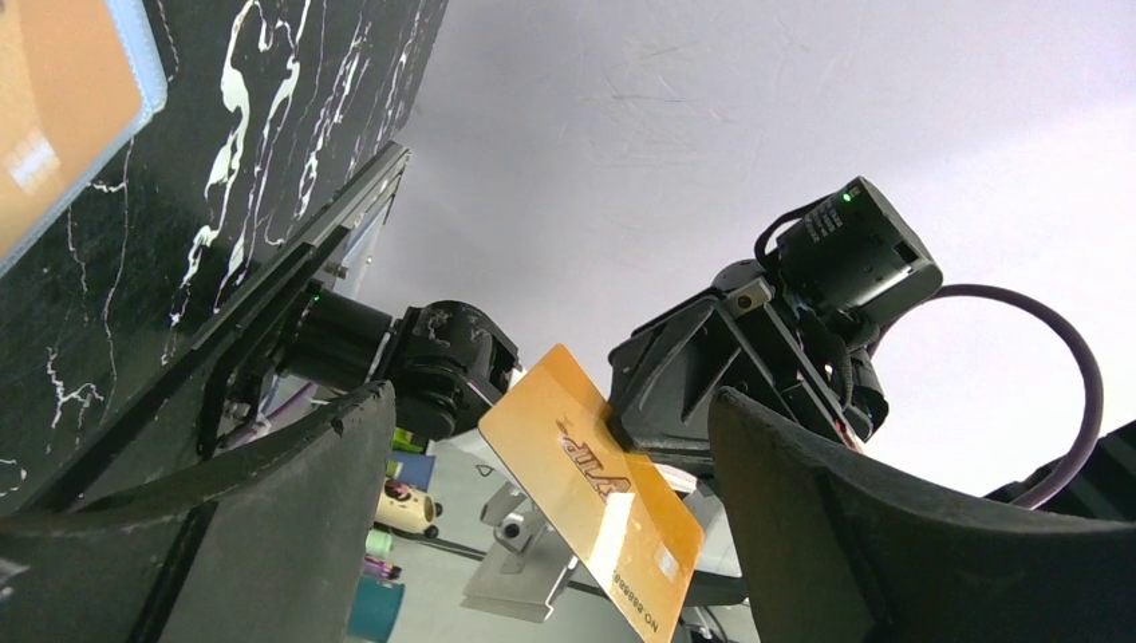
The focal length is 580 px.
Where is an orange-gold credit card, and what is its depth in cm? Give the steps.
Location: (624, 523)
Endpoints: (518, 384), (682, 599)
Apparent size = √((682 − 518)² + (599 − 384)²) = 270 px
Physical size ≈ 8.4 cm
Distance = focal length × physical size ÷ apparent size = 580 × 8.4 ÷ 270 = 18.0 cm
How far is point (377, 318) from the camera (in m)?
0.389
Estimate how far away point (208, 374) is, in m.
0.284
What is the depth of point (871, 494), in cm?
7.7
